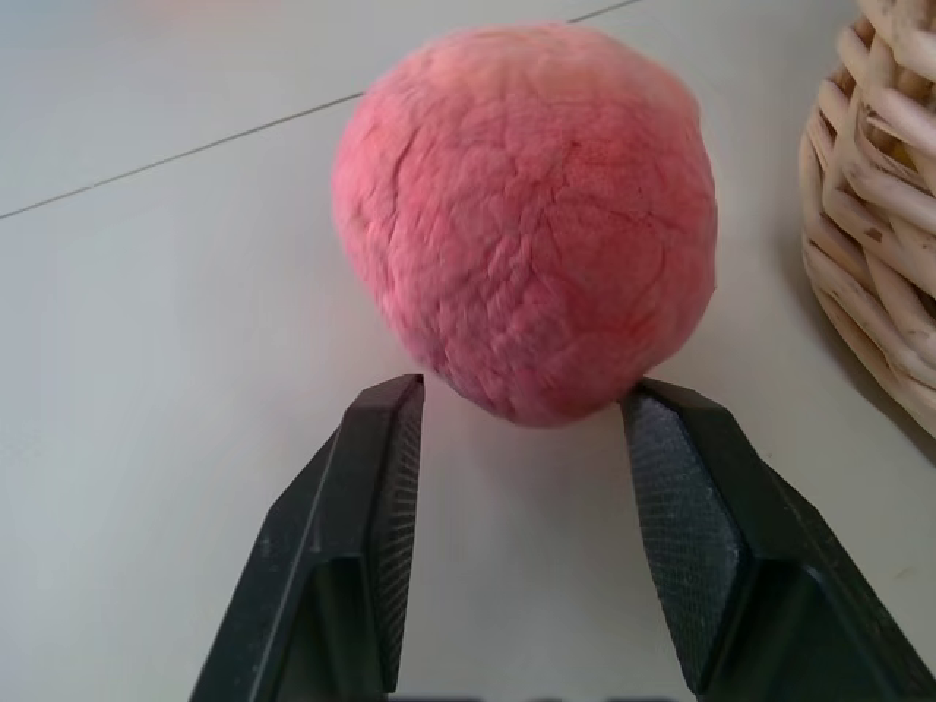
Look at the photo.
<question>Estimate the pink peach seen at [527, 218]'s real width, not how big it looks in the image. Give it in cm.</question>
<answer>5.8 cm</answer>
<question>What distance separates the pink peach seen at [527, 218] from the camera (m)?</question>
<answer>0.076 m</answer>
